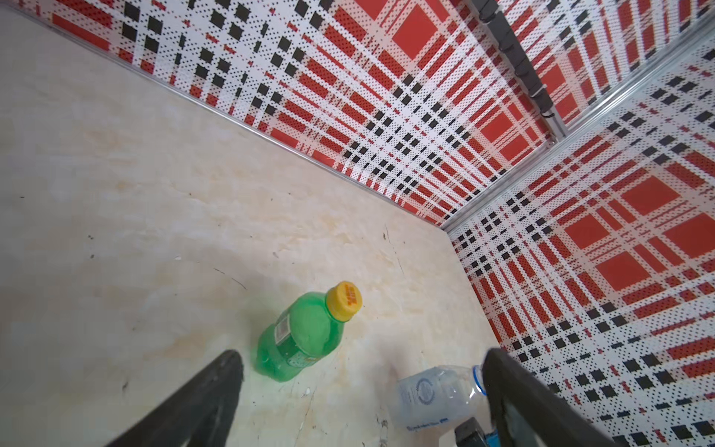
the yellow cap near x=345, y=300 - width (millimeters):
32
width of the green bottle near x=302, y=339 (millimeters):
57
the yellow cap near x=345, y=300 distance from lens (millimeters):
218
